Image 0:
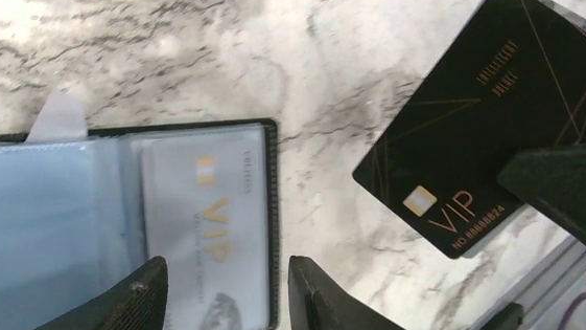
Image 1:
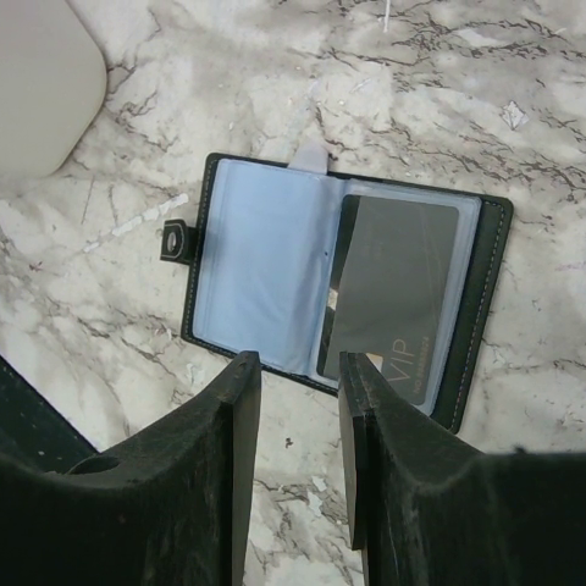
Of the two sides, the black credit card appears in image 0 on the right.
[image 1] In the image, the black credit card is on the right.
